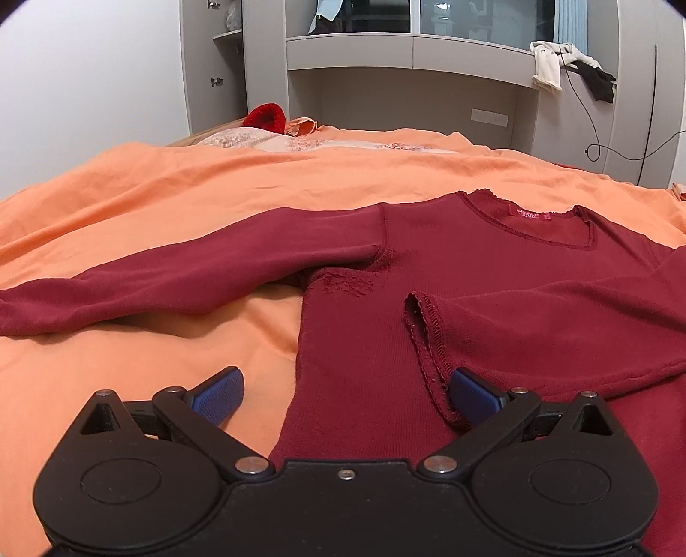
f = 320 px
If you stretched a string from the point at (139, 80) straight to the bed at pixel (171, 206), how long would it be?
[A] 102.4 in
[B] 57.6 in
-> B
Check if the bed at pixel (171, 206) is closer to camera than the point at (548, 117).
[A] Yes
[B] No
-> A
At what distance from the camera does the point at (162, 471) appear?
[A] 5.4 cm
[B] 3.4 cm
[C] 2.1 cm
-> A
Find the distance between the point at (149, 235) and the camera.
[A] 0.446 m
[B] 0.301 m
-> B
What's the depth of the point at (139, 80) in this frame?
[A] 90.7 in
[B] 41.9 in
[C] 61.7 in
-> B
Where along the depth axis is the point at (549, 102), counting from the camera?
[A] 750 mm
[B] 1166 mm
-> B
